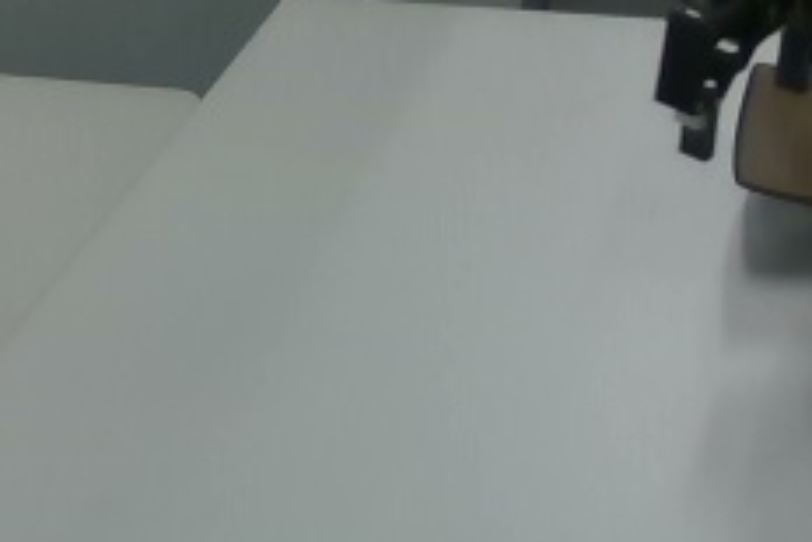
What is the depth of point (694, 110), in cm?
122.9
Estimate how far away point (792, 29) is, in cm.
129.6
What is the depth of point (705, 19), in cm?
119.9
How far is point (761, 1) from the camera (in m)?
1.223
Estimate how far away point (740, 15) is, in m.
1.215
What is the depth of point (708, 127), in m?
1.261
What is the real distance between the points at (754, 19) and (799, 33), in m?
0.083
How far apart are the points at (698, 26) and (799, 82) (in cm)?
14.5
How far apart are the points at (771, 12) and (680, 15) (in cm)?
5.6
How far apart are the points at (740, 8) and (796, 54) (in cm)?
10.9
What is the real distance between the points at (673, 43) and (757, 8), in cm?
5.5
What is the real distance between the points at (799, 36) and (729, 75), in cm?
9.0
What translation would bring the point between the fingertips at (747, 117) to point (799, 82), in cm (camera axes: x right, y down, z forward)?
3.5, -2.4, 1.1
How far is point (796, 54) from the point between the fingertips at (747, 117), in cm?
4.9
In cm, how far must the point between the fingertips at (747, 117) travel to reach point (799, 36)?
5.6
